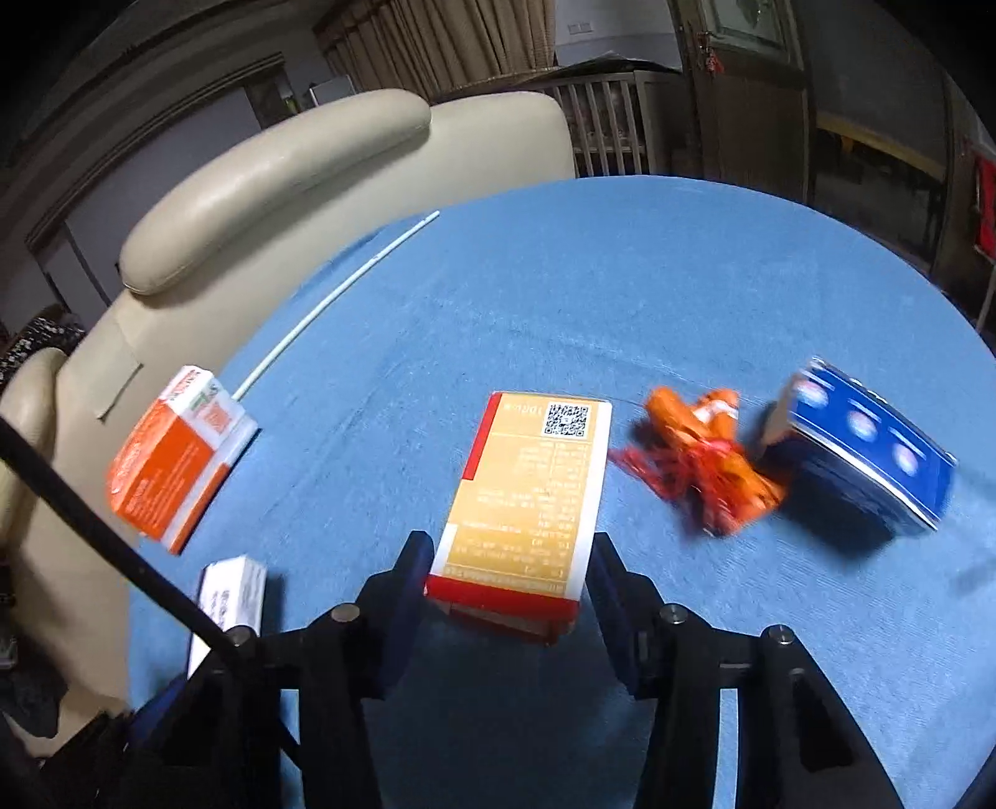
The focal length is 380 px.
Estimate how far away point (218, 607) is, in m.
0.126
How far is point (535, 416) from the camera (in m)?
0.139
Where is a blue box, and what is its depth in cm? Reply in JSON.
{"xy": [828, 428], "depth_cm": 9.6}
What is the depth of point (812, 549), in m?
0.117
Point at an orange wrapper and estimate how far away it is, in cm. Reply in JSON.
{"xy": [703, 459], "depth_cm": 13.2}
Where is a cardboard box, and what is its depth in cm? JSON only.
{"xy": [510, 565], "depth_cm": 10.9}
